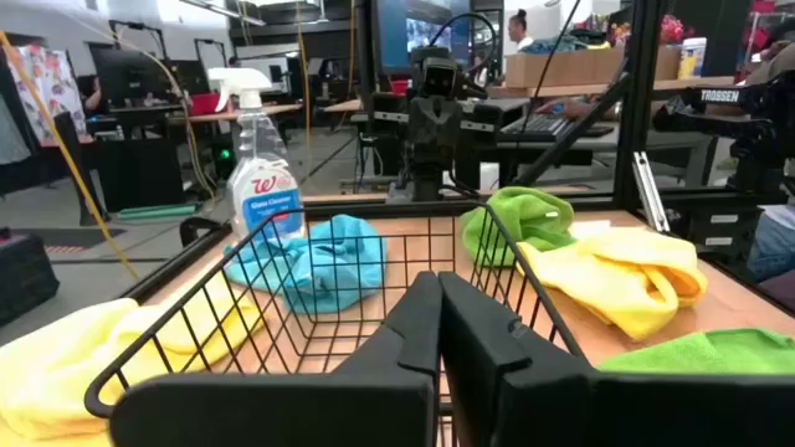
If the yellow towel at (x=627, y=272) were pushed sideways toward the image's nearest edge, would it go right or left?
Right
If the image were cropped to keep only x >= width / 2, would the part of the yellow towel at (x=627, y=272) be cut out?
No
